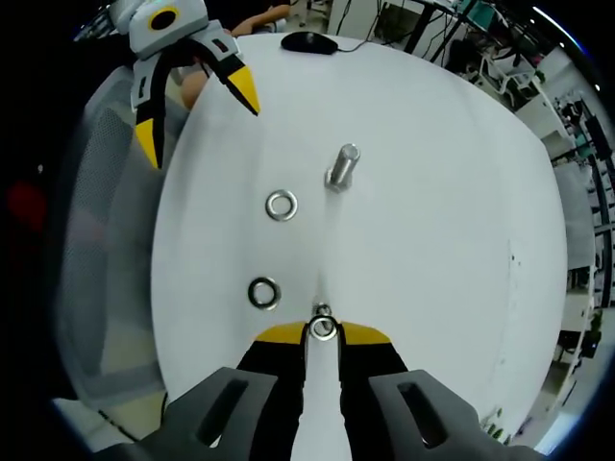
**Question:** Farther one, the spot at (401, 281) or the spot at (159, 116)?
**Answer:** The spot at (401, 281).

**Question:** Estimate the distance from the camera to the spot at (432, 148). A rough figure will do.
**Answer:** 0.26 m.

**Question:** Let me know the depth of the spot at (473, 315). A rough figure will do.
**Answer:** 0.22 m.

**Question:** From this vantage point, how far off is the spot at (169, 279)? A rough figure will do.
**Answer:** 0.20 m.

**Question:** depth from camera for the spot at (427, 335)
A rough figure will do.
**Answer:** 0.22 m.

